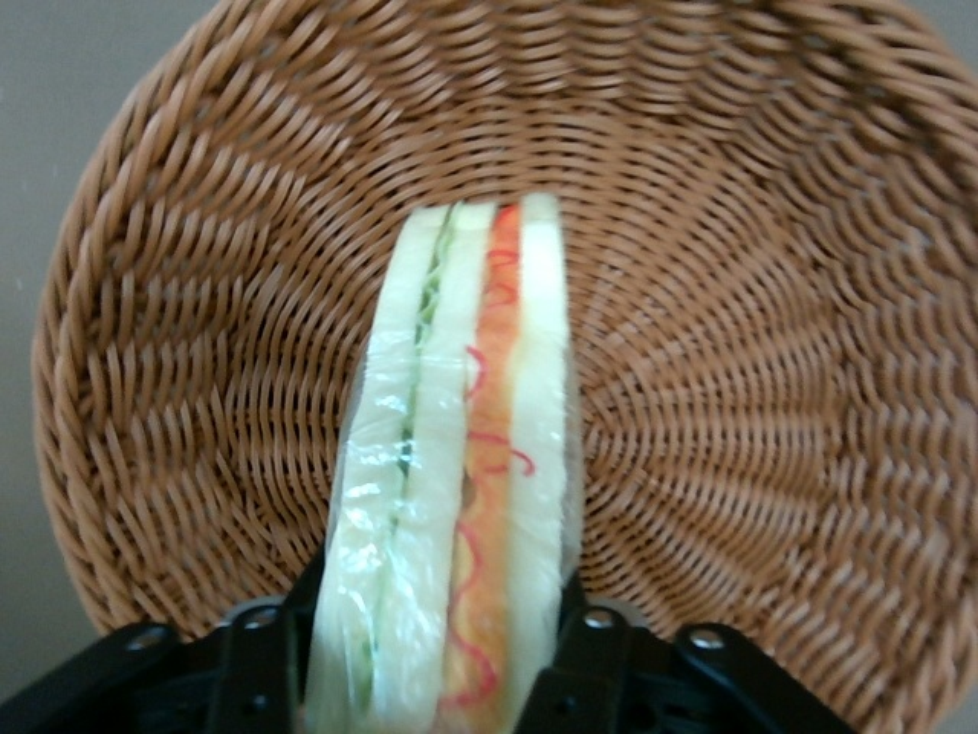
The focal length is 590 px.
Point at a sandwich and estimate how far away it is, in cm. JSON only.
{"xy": [459, 506], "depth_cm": 12.7}
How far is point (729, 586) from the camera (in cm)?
21.9
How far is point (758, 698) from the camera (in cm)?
9.1
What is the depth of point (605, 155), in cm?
19.3
